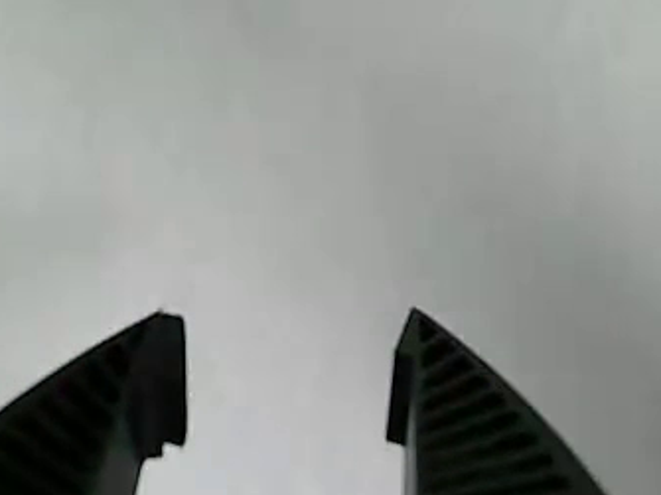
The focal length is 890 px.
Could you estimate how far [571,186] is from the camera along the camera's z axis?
0.596 ft

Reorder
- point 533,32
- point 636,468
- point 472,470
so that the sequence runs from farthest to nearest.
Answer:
point 636,468, point 533,32, point 472,470

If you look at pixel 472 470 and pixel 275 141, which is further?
pixel 275 141

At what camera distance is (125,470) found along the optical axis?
0.11m

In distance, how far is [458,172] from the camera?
18.2 centimetres

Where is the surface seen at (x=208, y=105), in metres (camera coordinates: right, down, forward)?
(-0.025, -0.029, 0.181)

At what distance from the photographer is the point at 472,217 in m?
0.18

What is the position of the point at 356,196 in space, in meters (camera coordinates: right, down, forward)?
(0.005, -0.011, 0.185)

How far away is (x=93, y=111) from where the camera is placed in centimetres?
18.2

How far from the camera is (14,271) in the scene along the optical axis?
193 mm

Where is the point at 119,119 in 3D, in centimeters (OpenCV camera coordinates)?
(-4.4, -2.7, 18.3)

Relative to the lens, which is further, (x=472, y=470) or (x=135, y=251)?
(x=135, y=251)

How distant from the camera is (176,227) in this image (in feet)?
0.62

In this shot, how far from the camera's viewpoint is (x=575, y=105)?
0.581ft

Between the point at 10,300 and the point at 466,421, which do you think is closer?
the point at 466,421

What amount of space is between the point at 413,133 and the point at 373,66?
0.051 ft

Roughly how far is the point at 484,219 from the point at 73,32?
0.303 ft

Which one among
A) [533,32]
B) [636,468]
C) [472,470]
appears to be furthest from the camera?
[636,468]

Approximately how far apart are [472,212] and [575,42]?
37 millimetres

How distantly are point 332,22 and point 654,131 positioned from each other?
6.4 cm

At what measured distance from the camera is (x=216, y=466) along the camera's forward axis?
8.03 inches

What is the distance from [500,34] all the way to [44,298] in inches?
4.39

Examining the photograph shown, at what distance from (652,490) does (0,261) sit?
0.486ft
